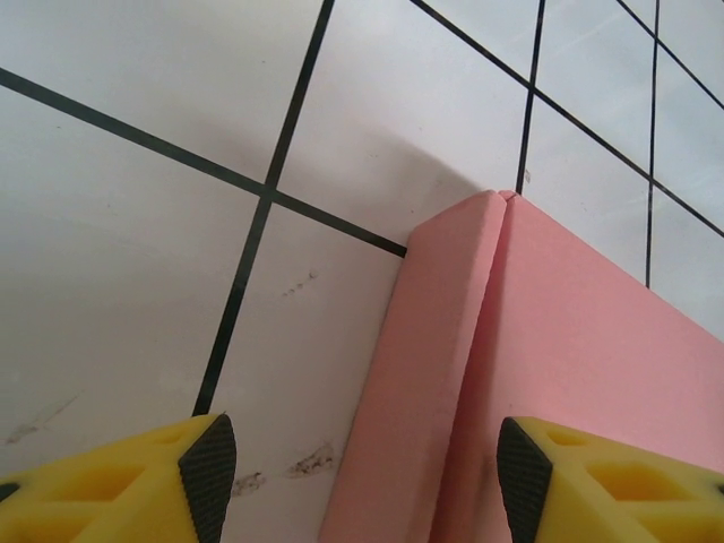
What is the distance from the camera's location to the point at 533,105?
0.202m

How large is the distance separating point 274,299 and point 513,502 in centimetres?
7.8

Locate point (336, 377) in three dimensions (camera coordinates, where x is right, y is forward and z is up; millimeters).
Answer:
(-7, 134, -31)

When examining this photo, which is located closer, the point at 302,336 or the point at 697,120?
the point at 302,336

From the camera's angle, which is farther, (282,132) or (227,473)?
(282,132)

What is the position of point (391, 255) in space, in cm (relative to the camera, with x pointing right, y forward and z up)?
(1.1, 15.0, 0.6)

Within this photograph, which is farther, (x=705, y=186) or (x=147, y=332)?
(x=705, y=186)

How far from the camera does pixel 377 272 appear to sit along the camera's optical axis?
0.146 meters

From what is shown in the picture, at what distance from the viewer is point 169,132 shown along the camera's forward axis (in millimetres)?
119

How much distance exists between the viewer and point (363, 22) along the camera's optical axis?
0.520ft

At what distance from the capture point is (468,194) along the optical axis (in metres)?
0.173

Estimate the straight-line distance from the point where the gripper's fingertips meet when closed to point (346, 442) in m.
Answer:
0.042

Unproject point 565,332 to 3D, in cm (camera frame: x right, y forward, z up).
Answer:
(5.7, 12.4, -1.6)

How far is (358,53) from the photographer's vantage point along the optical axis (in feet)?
0.509

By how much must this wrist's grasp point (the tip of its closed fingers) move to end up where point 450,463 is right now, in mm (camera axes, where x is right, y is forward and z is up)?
(19, 5, -8)

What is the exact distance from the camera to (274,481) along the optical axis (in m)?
0.120

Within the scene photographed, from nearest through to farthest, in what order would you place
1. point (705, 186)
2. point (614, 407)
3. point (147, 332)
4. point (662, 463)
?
point (662, 463) → point (147, 332) → point (614, 407) → point (705, 186)

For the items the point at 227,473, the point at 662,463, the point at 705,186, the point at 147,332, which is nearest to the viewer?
the point at 662,463

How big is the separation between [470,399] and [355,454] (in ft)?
0.133

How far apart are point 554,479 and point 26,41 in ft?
0.474

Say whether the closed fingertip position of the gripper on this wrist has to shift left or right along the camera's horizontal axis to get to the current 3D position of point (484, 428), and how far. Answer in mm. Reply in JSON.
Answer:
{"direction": "right", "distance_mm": 27}

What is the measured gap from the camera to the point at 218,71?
12.9 centimetres

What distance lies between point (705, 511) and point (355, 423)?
8.9cm

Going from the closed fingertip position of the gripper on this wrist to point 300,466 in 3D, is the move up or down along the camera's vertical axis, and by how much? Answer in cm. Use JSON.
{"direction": "down", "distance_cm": 2.0}

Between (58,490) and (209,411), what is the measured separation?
52 millimetres

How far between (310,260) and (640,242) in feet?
0.618

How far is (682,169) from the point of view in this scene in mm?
268
